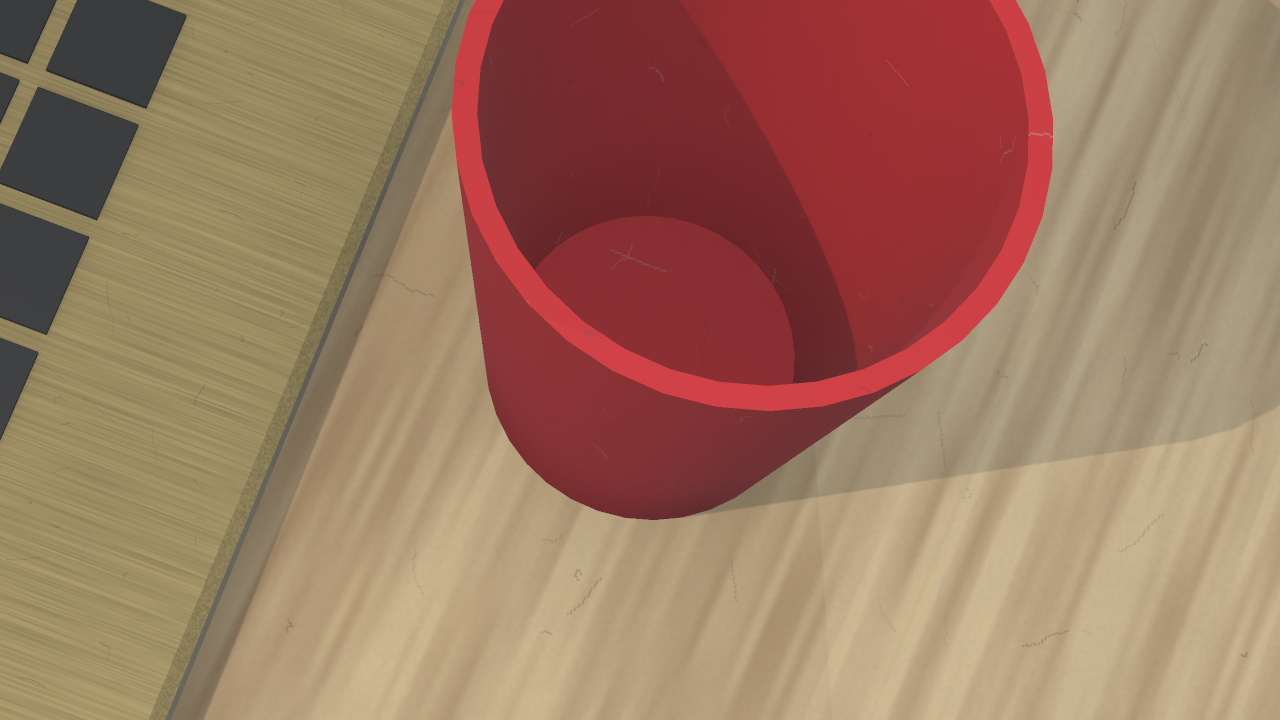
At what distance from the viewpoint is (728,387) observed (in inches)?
12.97

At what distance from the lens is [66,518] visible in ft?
1.36

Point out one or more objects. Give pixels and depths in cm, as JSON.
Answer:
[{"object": "cup", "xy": [733, 222], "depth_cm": 43.9}]

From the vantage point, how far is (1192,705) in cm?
43.8

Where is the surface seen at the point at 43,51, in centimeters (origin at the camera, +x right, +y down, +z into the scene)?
(-9.0, -4.6, 43.2)

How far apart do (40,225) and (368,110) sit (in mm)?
52

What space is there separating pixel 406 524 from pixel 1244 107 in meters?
0.15

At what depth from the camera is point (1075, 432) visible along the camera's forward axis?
44.7cm

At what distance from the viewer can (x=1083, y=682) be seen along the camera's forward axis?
0.44 metres

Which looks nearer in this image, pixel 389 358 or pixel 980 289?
pixel 980 289

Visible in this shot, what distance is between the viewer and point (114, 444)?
41.7 centimetres

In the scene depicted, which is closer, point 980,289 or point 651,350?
point 980,289

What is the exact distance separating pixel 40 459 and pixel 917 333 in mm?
136

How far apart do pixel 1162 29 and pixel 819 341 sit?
0.09 m

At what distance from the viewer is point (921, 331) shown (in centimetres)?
35.4

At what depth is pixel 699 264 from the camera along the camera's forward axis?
443 mm

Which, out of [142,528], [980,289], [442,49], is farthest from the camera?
[442,49]

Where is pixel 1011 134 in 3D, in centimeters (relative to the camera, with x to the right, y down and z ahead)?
(4.5, -2.7, 34.8)
